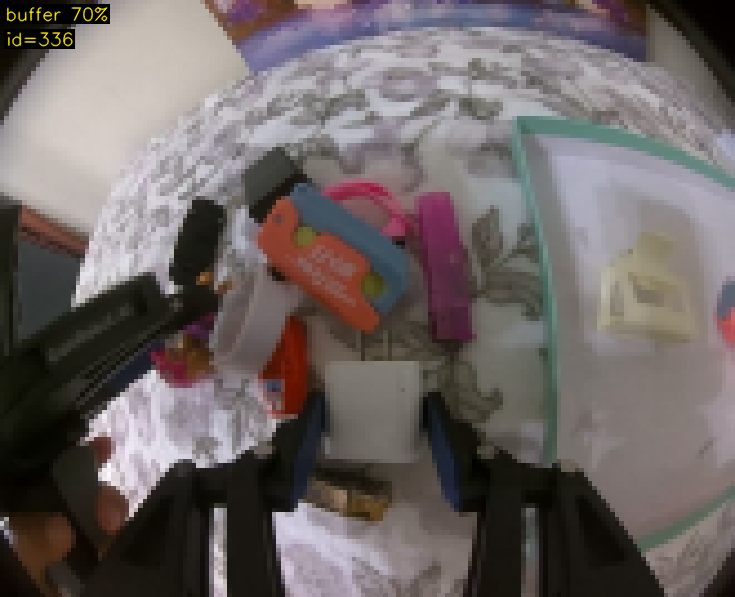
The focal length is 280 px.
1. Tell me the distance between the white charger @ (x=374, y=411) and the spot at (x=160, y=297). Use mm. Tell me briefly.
Looks like 91 millimeters.
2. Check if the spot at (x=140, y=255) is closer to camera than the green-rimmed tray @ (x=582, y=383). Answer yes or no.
No.
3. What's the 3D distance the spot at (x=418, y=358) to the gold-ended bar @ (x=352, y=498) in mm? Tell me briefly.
The distance is about 74 millimeters.
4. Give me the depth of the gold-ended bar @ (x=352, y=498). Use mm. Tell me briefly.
110 millimeters or so.
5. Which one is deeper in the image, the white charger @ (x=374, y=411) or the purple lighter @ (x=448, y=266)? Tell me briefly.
The purple lighter is further.
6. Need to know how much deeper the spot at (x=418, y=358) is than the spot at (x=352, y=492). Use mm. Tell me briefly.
Looks like 22 millimeters.
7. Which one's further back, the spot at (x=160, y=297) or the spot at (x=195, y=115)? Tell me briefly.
The spot at (x=195, y=115) is farther.
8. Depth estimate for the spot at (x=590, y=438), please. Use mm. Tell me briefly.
Its depth is about 97 millimeters.
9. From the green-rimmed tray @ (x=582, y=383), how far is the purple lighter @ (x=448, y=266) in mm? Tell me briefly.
I'd say 87 millimeters.
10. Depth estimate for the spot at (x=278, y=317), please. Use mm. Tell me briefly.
Approximately 122 millimeters.
